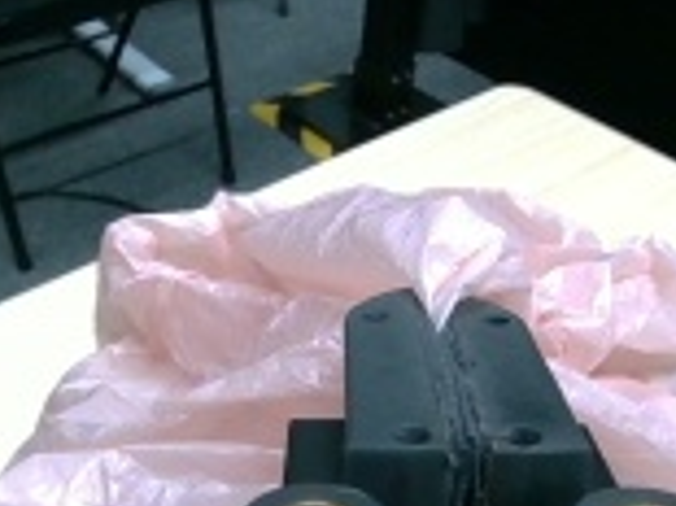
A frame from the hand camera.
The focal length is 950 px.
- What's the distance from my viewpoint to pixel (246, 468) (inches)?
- 5 inches
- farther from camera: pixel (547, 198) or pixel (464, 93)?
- pixel (464, 93)
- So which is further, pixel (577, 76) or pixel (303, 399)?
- pixel (577, 76)
